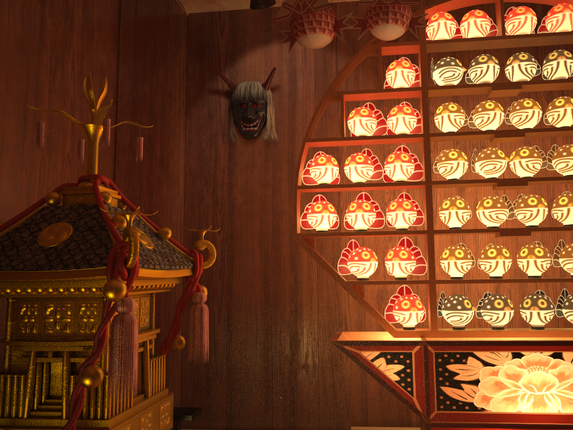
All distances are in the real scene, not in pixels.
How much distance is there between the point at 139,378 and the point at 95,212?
0.50m

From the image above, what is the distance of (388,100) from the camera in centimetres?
297

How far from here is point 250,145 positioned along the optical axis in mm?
3090

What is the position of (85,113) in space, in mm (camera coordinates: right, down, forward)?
(-808, -407, 2124)

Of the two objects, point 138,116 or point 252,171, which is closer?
point 138,116

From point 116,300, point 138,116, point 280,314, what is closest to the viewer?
point 116,300

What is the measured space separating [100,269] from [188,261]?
439mm

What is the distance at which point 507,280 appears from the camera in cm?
215

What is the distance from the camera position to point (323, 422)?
2.84 m

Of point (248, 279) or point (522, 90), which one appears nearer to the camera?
point (522, 90)

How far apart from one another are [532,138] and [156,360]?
2317 millimetres

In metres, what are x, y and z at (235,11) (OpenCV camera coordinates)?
(-0.32, -1.26, 3.21)

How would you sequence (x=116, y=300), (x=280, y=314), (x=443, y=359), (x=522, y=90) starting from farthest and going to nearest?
(x=280, y=314), (x=522, y=90), (x=443, y=359), (x=116, y=300)

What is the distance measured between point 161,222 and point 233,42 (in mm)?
1214

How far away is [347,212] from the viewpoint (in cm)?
233

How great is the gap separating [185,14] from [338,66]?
3.35 feet

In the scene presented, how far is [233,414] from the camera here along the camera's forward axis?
9.63 feet

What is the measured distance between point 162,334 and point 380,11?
76.4 inches

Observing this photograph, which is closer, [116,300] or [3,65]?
[116,300]

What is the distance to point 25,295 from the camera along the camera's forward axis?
1.39 metres

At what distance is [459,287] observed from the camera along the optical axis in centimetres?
278

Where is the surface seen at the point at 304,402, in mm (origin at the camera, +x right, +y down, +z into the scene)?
(103, 1048, 2868)

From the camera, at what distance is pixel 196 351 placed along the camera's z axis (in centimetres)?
169
